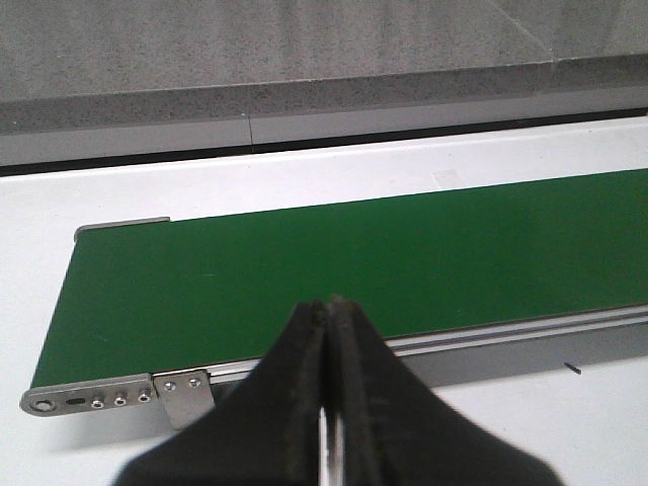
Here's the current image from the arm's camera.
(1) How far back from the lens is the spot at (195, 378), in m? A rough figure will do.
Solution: 0.33 m
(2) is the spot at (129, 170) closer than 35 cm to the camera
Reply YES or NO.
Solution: NO
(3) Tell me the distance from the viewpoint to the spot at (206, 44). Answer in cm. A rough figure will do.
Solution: 65 cm
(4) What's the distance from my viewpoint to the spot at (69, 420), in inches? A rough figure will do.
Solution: 15 in
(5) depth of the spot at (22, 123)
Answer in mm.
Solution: 562 mm
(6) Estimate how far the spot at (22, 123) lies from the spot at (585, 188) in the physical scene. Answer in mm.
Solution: 593 mm
